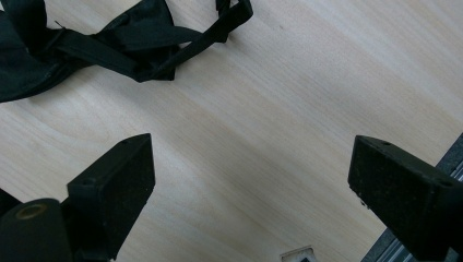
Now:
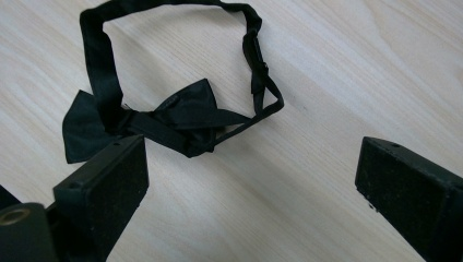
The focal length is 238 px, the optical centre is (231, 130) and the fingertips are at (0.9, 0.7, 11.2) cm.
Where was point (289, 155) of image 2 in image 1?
[264, 84]
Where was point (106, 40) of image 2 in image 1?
out of view
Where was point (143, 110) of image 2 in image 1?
[84, 34]
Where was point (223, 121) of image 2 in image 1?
[179, 39]
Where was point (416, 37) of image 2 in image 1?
out of view
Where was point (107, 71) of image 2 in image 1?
out of view
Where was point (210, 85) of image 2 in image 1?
[165, 1]
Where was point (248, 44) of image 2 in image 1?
out of view
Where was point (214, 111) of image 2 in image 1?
[170, 29]
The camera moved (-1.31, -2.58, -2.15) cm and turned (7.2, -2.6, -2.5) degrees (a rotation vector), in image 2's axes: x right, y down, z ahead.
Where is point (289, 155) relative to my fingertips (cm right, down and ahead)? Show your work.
In image 1: (264, 84)
Lens distortion: small
Without the rotation = (264, 84) rotated by (-7.2, 2.6, 2.5) degrees = (276, 116)
Shift in y = 116 - 155 = -39 px
Pixels from centre = 116 - 130 = -14 px
Depth = (focal length × move down - pixels from centre × move ahead) / shift = (238 × (-2.58) - (-14) × (-2.15)) / (-39) = (-614.04 - 30.1) / (-39) = -644.14 / (-39) = 16.5 cm
Right of the camera = (x - centre x) × depth / focal length = (289 - 231) × 16.5 / 238 = 4.0 cm
Down from the camera = (y - centre y) × depth / focal length = (155 - 130) × 16.5 / 238 = 1.7 cm
Offset = (right, down, depth) - fingertips = (4.0, 1.7, 16.5) - (0.9, 0.7, 11.2) = (3.1, 1.0, 5.3) cm
If I closed now, would that point be between the fingertips? no
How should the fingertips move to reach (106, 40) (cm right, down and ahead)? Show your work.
In image 1: out of view, so can't triangulate
Estimated depth ≈ 14.4 cm
Right of the camera = (x - centre x) × depth / focal length = (106 - 231) × 14.4 / 238 = -7.6 cm
Down from the camera = (y - centre y) × depth / focal length = (40 - 130) × 14.4 / 238 = -5.4 cm
Offset = (right, down, depth) - fingertips = (-7.6, -5.4, 14.4) - (0.9, 0.7, 11.2) = (-8.5, -6.1, 3.2) cm
If I closed now, would that point be between the fingertips? no
